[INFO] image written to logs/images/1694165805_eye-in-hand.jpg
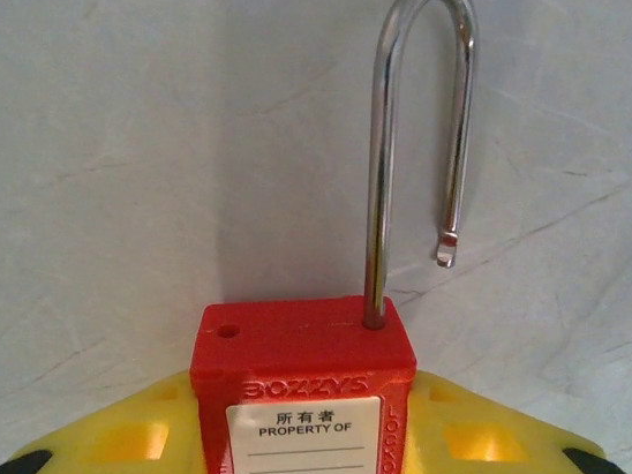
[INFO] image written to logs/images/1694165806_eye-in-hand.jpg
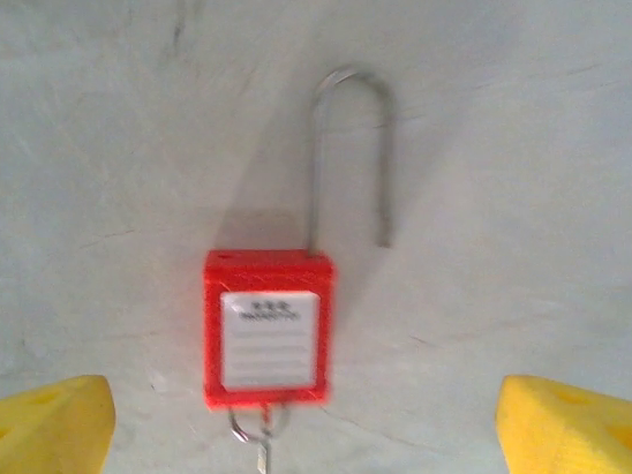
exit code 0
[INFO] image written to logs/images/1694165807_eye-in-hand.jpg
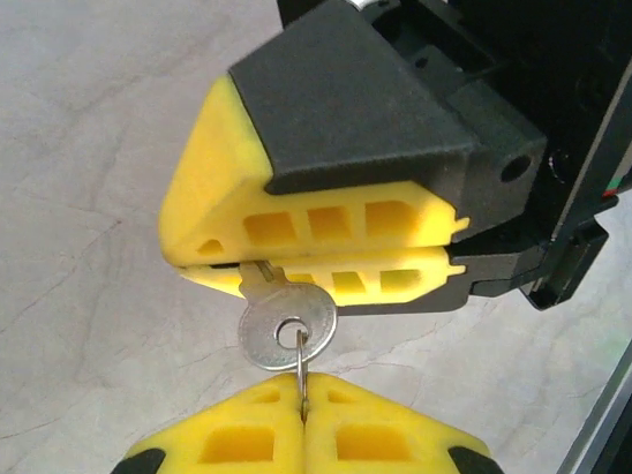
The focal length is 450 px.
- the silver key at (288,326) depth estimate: 10 centimeters.
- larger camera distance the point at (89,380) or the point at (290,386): The point at (89,380).
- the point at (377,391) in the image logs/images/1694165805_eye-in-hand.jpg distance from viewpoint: 8 centimeters.
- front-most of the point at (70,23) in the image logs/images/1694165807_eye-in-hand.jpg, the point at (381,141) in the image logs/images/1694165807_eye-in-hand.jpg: The point at (381,141) in the image logs/images/1694165807_eye-in-hand.jpg.
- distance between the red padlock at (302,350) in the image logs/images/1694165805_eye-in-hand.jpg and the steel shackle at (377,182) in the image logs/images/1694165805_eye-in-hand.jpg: 3 centimeters.
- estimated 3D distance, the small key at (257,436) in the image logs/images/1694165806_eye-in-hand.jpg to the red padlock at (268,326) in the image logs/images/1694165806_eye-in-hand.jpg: 6 centimeters.
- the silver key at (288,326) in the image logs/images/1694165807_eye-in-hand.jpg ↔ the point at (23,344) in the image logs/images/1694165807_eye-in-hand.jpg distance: 18 centimeters.
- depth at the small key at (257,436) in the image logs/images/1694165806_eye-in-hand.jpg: 16 centimeters.
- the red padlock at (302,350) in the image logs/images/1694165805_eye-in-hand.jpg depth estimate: 8 centimeters.
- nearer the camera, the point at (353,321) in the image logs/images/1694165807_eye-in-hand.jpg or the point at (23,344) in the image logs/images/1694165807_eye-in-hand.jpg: The point at (23,344) in the image logs/images/1694165807_eye-in-hand.jpg.
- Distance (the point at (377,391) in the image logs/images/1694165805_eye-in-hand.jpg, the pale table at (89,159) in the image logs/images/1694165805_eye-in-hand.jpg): 6 centimeters.
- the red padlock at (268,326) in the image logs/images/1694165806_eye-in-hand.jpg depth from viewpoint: 13 centimeters.
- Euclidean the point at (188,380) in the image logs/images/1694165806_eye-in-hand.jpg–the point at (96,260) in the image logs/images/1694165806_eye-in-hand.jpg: 5 centimeters.
